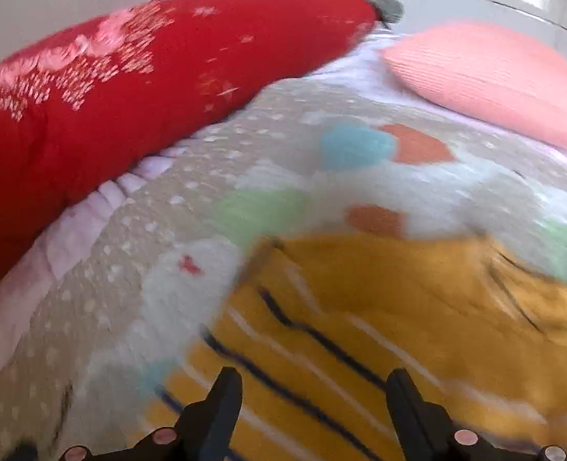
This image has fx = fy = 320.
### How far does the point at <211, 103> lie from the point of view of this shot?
approx. 39.5 cm

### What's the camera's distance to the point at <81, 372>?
approx. 19.4 cm

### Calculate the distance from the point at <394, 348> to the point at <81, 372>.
approx. 22.6 cm

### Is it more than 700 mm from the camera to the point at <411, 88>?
no

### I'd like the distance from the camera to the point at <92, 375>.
approx. 19.1 cm

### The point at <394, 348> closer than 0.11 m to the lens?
no

